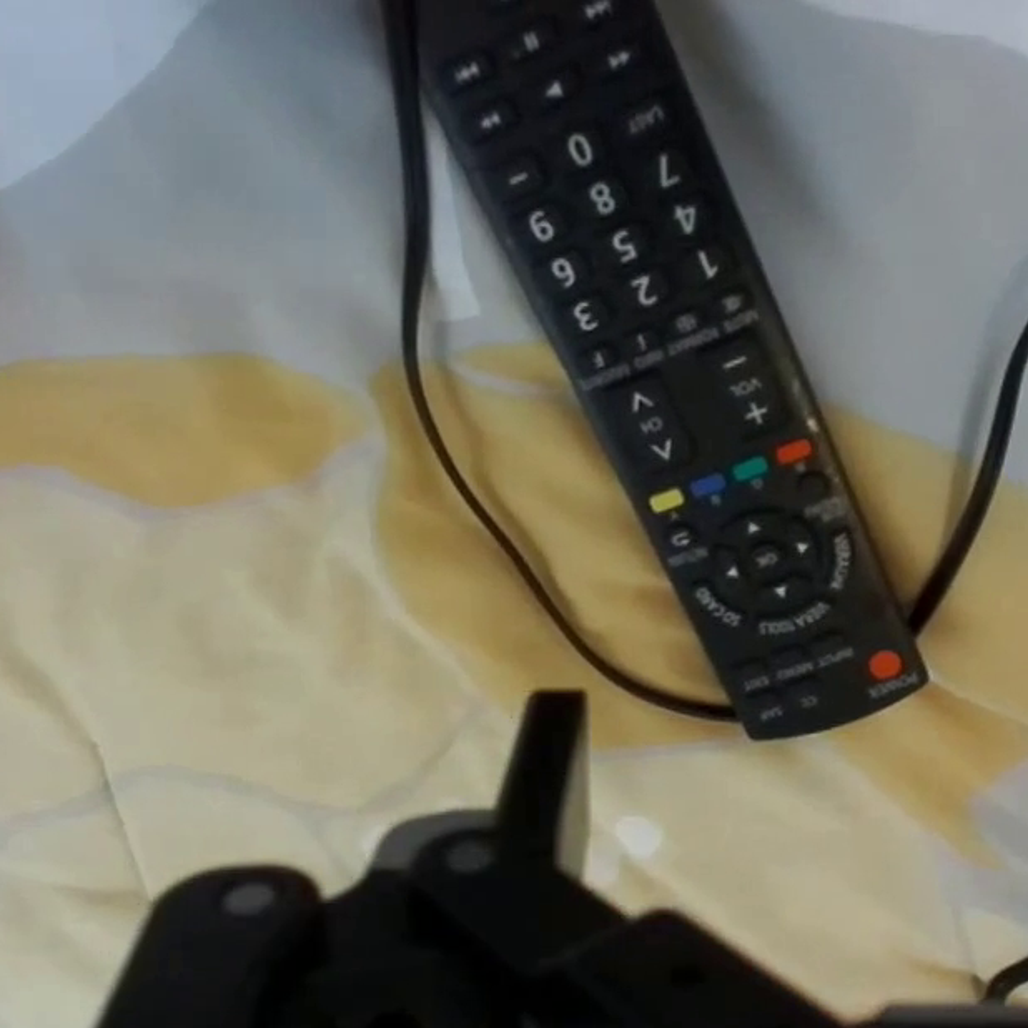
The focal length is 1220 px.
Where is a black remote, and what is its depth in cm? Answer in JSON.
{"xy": [681, 366], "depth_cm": 27.2}
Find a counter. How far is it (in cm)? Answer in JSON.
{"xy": [108, 699], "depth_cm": 31.8}
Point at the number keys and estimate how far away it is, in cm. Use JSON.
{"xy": [622, 248], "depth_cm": 25.9}
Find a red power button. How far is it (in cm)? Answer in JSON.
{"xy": [882, 664], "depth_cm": 30.6}
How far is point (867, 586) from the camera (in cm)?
29.7
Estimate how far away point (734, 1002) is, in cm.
8.8
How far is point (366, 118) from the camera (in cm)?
25.8
